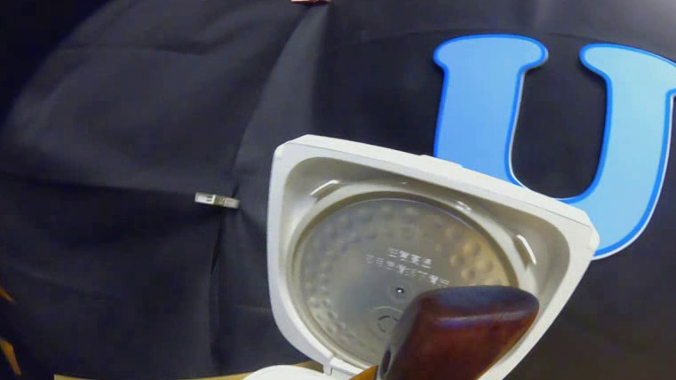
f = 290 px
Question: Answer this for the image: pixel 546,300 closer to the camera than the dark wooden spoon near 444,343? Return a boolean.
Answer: false

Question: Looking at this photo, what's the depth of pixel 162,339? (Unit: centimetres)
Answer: Approximately 62.6 centimetres.

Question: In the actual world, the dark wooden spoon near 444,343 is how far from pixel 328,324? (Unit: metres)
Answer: They're about 0.194 metres apart.

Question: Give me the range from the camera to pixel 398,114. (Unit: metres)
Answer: Estimated at 0.386 metres.

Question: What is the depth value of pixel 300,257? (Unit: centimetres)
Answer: Depth: 21.4 centimetres.

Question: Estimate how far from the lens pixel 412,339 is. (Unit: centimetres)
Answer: That's 5.4 centimetres.

